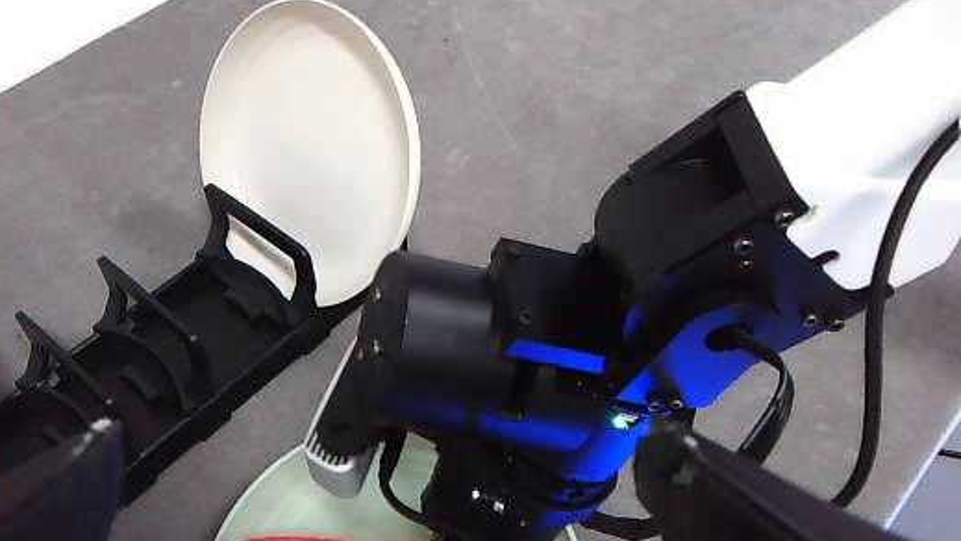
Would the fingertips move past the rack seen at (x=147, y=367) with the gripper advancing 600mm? Yes
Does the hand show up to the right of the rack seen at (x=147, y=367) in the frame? Yes
